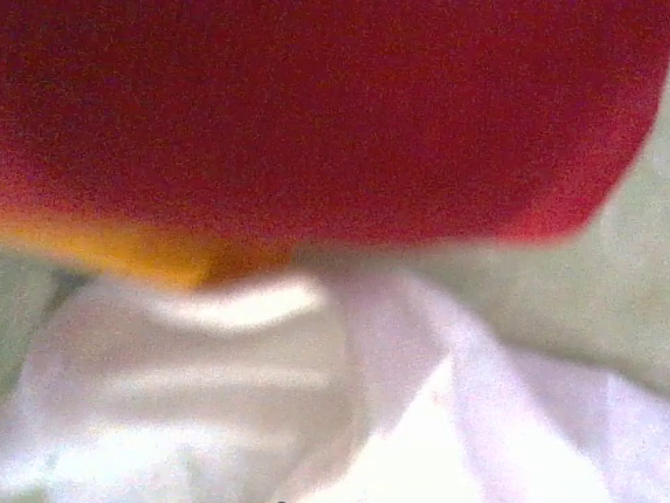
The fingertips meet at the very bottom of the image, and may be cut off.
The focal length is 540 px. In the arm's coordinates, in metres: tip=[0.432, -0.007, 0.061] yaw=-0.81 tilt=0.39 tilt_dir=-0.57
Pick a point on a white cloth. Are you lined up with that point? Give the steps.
White cloth: pixel (344, 396)
Going straight down, the gripper lands at: (326, 374)
Error right in the image ~ 0.005 m
Error up in the image ~ -0.008 m
Image right, in the arm's axes = (cos(yaw), sin(yaw)) = (cos(-0.81), sin(-0.81)) = (0.689, -0.724)
Image up, in the arm's axes = (-sin(yaw), cos(yaw)) = (0.724, 0.689)
Move = error right * image right + error up * image up = 0.005 * (0.689, -0.724) + (-0.008) * (0.724, 0.689) = (-0.002, -0.009) m
Target = tip + move = (0.432, -0.007) + (-0.002, -0.009) = (0.430, -0.016) m
Distance to move = sqrt((-0.002)**2 + (-0.009)**2) = 0.009 m
Lined up (within 0.02 m)? 0.009 < 0.02, so yes
